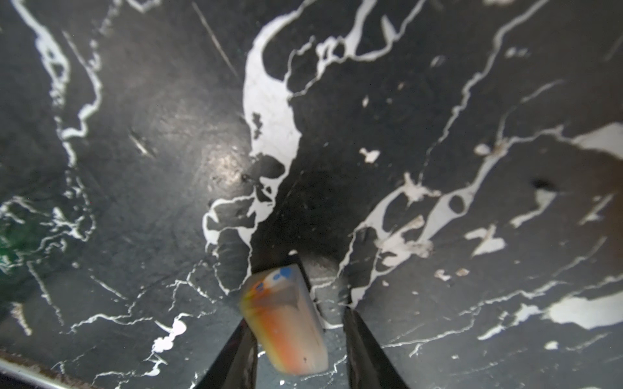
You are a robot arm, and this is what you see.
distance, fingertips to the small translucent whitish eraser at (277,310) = 0.03 m
